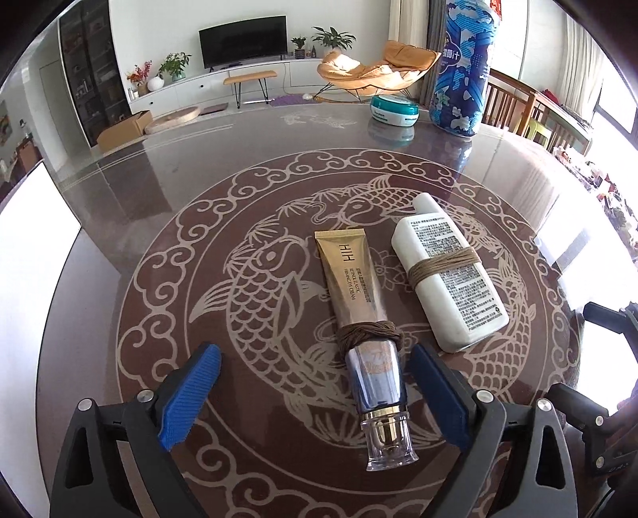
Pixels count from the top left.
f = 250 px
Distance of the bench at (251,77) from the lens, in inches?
64.5 inches
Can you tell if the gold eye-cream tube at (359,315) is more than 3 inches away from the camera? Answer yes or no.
yes
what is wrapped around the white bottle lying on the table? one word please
band
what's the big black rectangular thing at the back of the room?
a tv
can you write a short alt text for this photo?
A two-jawed gripper reaches toward items on a shiny round table decorated with fish in a living room.
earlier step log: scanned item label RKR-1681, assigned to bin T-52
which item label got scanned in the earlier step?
RKR-1681
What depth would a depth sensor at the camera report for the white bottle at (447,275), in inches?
4.8 inches
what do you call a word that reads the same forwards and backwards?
a palindrome
